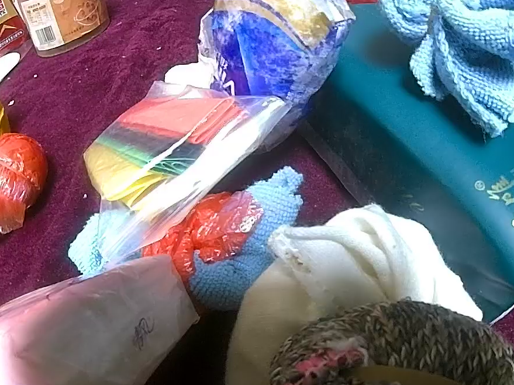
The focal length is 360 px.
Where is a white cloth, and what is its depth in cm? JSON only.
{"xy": [357, 259], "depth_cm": 8.2}
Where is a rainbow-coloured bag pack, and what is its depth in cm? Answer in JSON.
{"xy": [182, 136], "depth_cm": 9.6}
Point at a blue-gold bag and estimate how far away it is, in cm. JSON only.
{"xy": [275, 14], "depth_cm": 7.9}
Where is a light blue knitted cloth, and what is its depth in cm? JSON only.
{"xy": [468, 31], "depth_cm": 7.1}
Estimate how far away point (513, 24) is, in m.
0.064
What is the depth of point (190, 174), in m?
0.092
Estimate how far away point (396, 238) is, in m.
0.082
